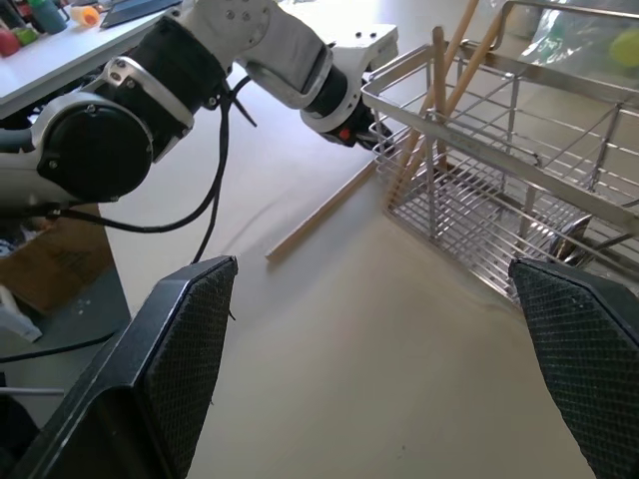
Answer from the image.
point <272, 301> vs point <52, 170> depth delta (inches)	5
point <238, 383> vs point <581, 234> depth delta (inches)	2
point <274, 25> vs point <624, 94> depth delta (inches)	3
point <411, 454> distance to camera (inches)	10
